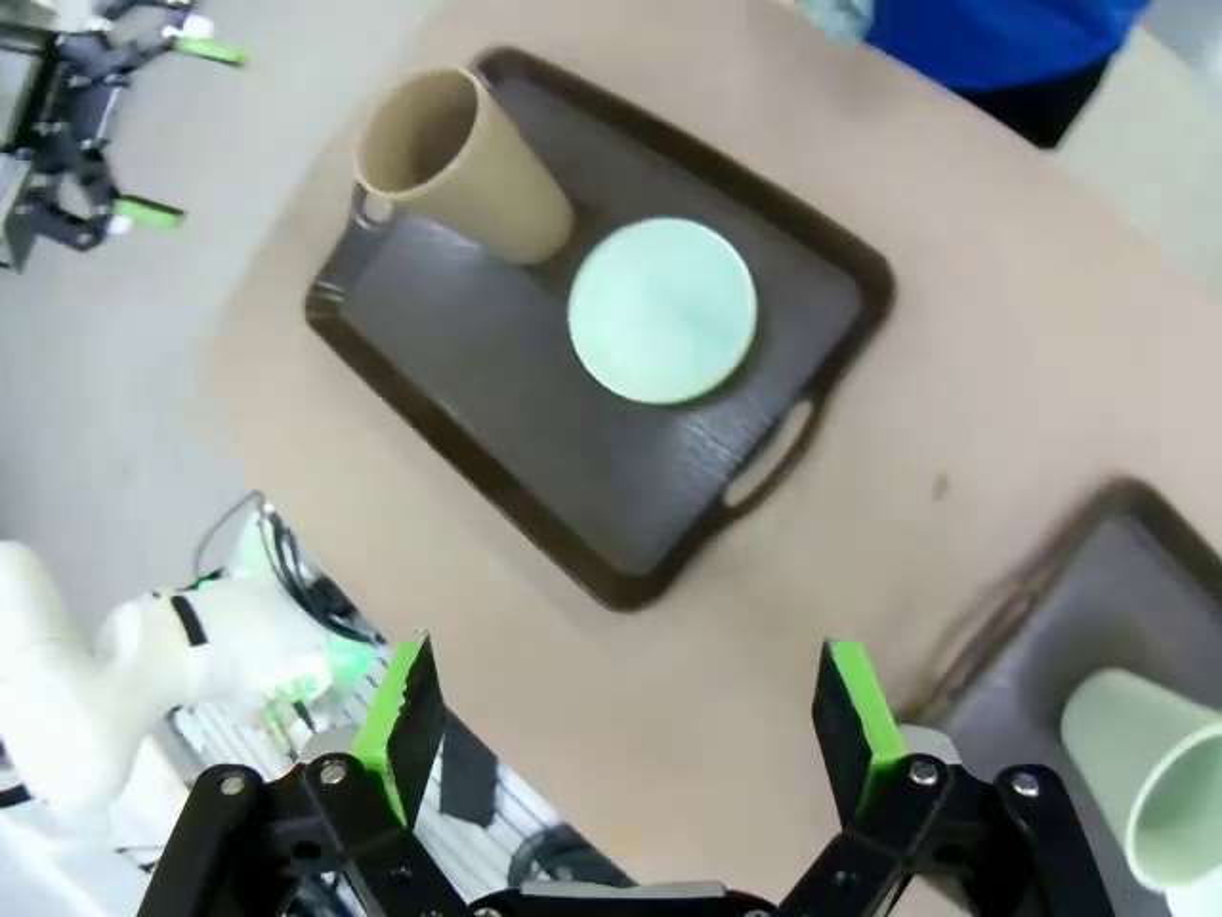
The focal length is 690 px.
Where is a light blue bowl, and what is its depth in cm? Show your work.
Pixel: (663, 306)
Edge pixels: (569, 311), (757, 311)
Size in the image = 757 − 569 = 188 px
True size ≈ 11.6 cm
Distance = focal length × true size ÷ size in the image = 690 × 11.6 ÷ 188 = 42.6 cm
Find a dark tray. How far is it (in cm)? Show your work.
Pixel: (613, 482)
Edge pixels: (453, 466), (728, 161)
Size in the image = √((728 − 453)² + (466 − 161)²) = 411 px
True size ≈ 28.6 cm
Distance = focal length × true size ÷ size in the image = 690 × 28.6 ÷ 411 = 48.0 cm
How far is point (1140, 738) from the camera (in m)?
0.249
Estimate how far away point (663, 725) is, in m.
0.458
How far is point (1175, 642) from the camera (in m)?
0.344
